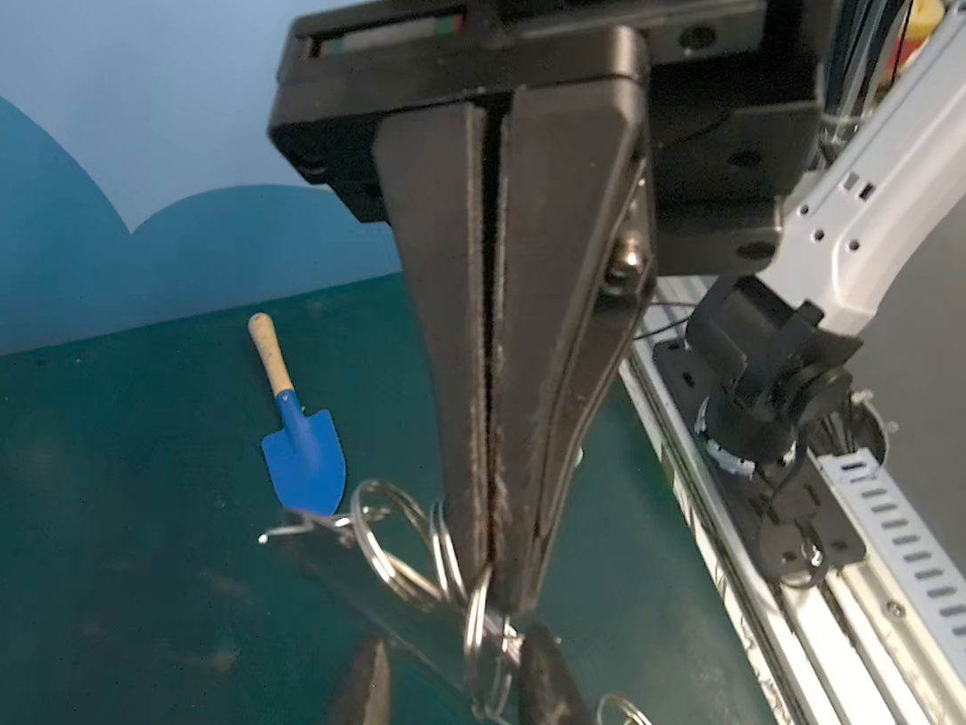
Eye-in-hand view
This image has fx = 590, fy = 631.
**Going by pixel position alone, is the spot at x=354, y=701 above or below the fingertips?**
In the picture, the spot at x=354, y=701 is below the fingertips.

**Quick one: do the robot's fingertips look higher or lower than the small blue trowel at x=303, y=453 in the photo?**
The robot's fingertips are lower in the photo.

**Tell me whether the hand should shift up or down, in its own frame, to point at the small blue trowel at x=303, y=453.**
In the end effector's frame, the vertical direction toward the small blue trowel at x=303, y=453 is down.

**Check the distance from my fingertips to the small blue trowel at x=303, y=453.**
The small blue trowel at x=303, y=453 lies roughly 41.7 centimeters from the fingertips.

